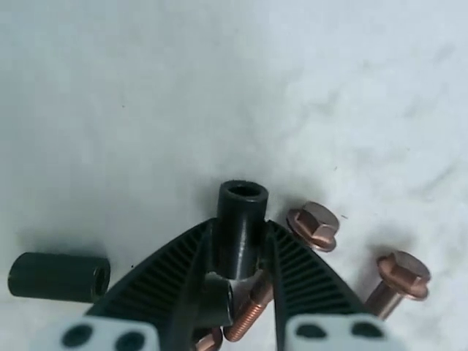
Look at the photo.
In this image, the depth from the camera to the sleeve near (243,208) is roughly 11.1 centimeters.
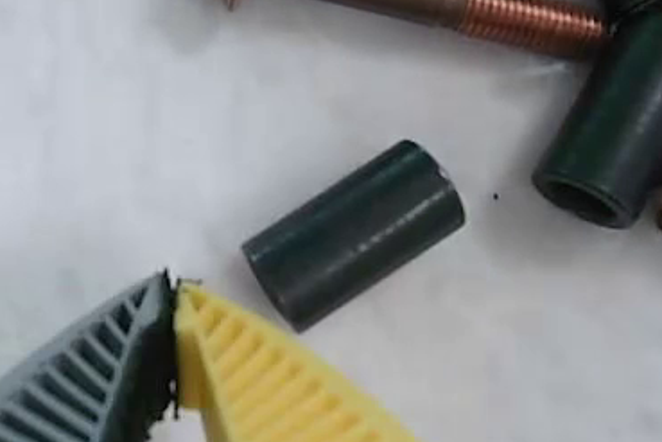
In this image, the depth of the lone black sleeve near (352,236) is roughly 14.1 centimeters.
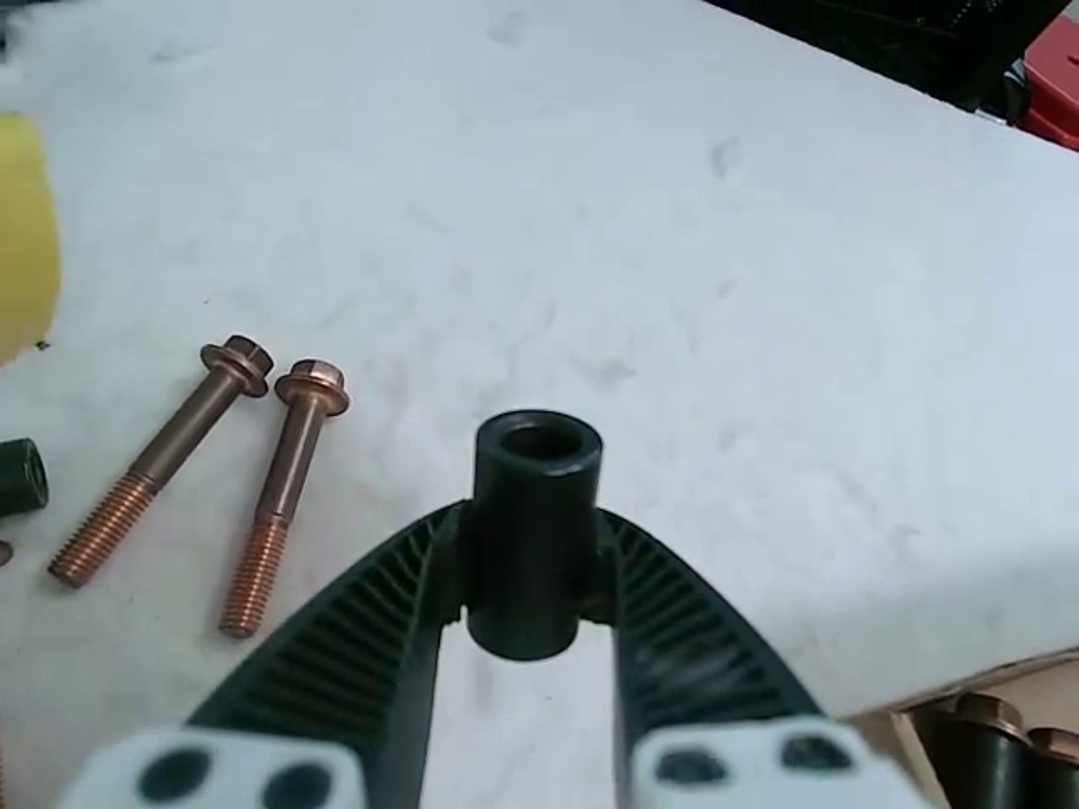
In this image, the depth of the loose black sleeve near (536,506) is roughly 11.6 centimeters.
